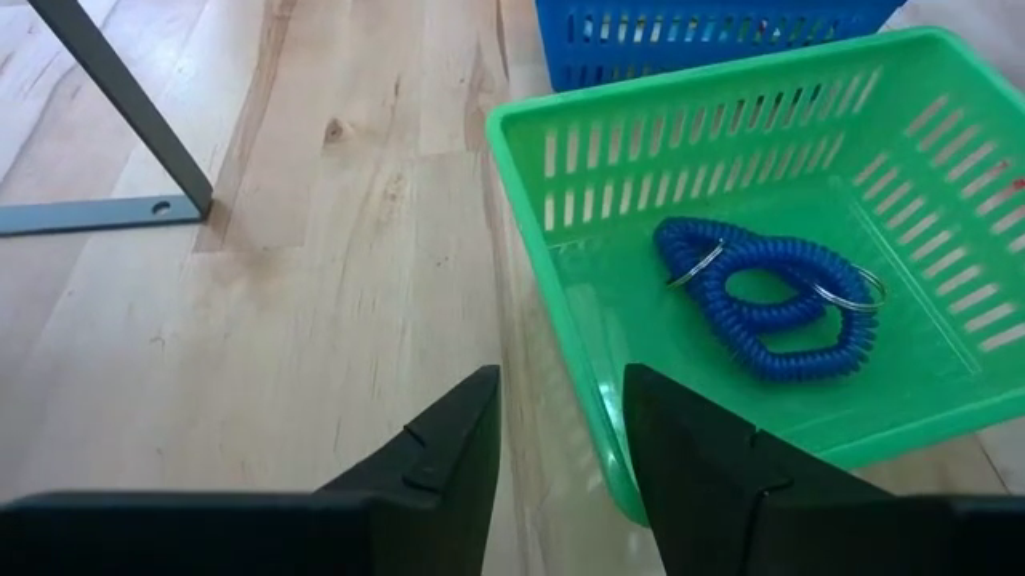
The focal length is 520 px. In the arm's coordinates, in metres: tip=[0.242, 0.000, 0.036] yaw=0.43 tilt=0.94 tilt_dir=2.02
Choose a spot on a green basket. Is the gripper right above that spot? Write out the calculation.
Green basket: pixel (841, 144)
Going straight down, the gripper lands at: (564, 383)
Offset right in the image ≈ 0.107 m
Offset up in the image ≈ 0.103 m
Image right, in the arm's axes = (cos(yaw), sin(yaw)) = (cos(0.43), sin(0.43)) = (0.909, 0.417)
Image up, in the arm's axes = (-sin(yaw), cos(yaw)) = (-0.417, 0.909)
Move = offset right × image right + offset up × image up = 0.107 × (0.909, 0.417) + 0.103 × (-0.417, 0.909) = (0.054, 0.138) m
New position = tip + move = (0.242, 0.000) + (0.054, 0.138) = (0.296, 0.138) m
Distance to move = √(0.054² + 0.138²) = 0.148 m
Lined up (within 0.02 m)? 0.148 ≥ 0.02, so no
